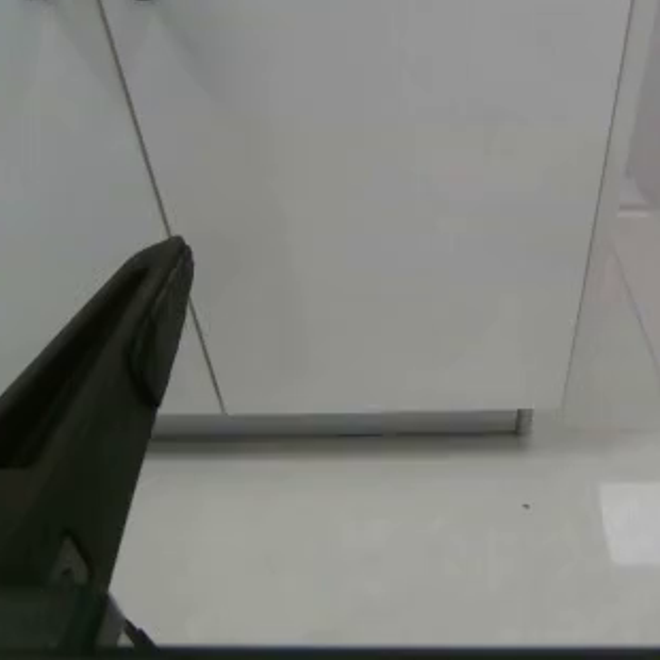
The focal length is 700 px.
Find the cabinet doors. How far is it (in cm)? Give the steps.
Position in the image: (371, 128)
Edges: (152, 152), (603, 152)
Apparent size = 603 - 152 = 451 px
True size: about 37.5 cm
Distance from the camera = focal length * true size / apparent size = 700 * 37.5 / 451 = 58.2 cm
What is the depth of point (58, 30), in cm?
51.9
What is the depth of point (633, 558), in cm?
72.7
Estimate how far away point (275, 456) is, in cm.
87.0
